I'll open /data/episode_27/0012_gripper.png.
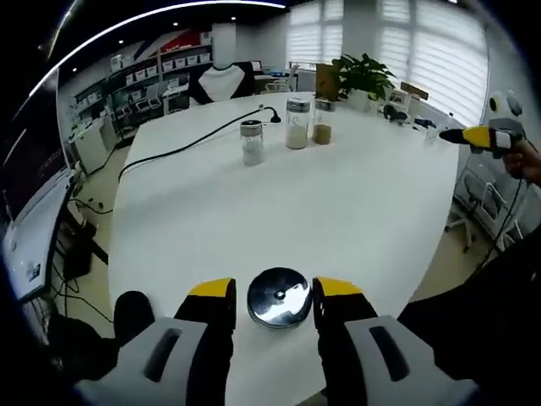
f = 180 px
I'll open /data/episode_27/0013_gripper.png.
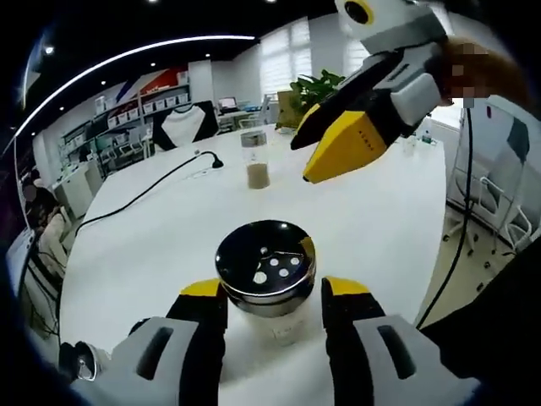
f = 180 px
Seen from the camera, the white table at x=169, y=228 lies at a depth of 0.292 m.
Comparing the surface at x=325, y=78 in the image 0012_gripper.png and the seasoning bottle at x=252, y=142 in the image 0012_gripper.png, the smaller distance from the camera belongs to the seasoning bottle at x=252, y=142 in the image 0012_gripper.png.
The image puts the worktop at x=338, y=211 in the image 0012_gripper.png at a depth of 0.281 m.
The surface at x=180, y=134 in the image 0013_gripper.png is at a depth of 0.998 m.
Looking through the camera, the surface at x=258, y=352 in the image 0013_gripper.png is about 0.126 m away.
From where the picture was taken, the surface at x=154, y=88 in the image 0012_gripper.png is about 2.750 m away.
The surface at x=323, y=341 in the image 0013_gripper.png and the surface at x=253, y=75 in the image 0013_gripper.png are 4.917 m apart.
